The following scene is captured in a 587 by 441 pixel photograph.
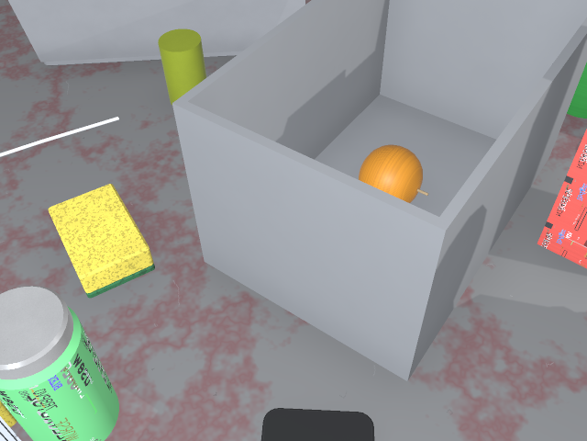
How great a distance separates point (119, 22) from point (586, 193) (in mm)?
516

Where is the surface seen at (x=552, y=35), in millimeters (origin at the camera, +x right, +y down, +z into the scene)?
(225, -160, 529)

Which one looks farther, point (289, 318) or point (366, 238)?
point (289, 318)

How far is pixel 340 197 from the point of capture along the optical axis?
36.4 cm

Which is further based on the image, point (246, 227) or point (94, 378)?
point (246, 227)

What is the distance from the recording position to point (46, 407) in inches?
14.19

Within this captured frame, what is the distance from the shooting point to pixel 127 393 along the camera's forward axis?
1.481 feet

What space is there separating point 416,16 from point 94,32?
14.34 inches

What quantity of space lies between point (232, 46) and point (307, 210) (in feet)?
1.330

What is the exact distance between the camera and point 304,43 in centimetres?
50.3

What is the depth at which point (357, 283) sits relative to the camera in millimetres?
411

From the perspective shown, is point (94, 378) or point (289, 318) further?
point (289, 318)

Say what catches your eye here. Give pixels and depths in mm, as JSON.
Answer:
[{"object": "sponge", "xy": [102, 240], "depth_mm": 513}, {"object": "cylinder", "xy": [182, 61], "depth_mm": 632}, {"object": "laptop", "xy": [142, 27], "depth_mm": 696}]

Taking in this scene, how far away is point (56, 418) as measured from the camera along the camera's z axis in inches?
14.67

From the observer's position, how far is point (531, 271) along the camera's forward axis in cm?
52.0

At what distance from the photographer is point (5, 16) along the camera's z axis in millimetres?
824

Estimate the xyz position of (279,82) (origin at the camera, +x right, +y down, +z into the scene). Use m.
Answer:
(-0.012, -0.112, 0.496)

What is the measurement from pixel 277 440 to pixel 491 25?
40.5 centimetres
